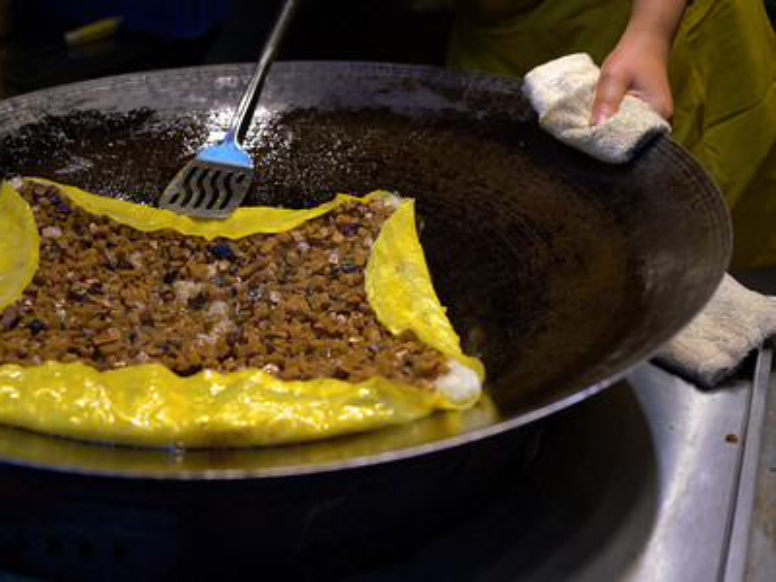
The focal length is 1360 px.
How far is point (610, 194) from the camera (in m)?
1.009
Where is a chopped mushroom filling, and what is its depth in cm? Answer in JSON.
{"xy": [198, 303], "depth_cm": 101.7}
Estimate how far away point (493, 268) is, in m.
1.028
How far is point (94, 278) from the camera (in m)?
1.030
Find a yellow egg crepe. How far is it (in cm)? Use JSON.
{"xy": [156, 383], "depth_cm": 88.5}
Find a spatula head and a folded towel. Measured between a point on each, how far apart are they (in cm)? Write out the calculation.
Spatula head: at (208, 189), depth ≈ 109.9 cm
Folded towel: at (577, 107), depth ≈ 104.3 cm
Gap across the image ≈ 29.0 cm
Depth gap = 109.9 - 104.3 = 5.6 cm
Distance = sqrt(gap across the image^2 + depth gap^2) = sqrt(29.0^2 + 5.6^2) = 29.5 cm
